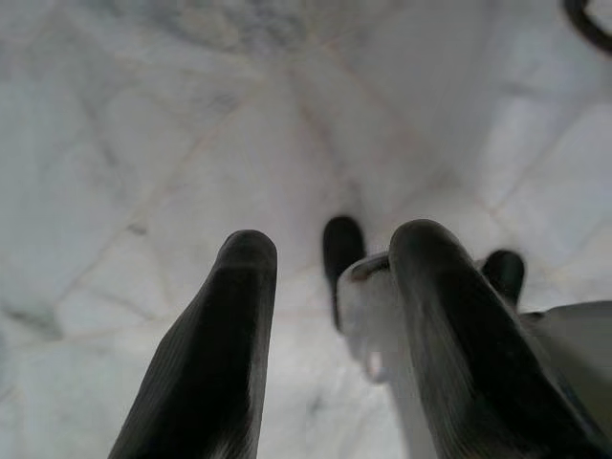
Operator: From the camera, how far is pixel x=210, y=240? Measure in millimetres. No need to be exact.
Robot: Measured from the camera, pixel x=210, y=240 is 637 millimeters away.
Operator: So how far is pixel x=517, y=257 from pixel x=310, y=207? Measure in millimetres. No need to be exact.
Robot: Measured in 3D, the distance from pixel x=517, y=257 to pixel x=310, y=207 is 342 millimeters.
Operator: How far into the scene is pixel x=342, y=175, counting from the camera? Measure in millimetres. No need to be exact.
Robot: In camera coordinates, pixel x=342, y=175 has a depth of 620 millimeters.
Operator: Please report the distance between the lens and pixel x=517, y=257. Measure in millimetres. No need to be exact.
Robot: From the viewpoint of this photo, pixel x=517, y=257 is 619 millimeters away.
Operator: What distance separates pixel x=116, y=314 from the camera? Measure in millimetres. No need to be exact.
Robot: The camera depth at pixel x=116, y=314 is 656 millimeters.
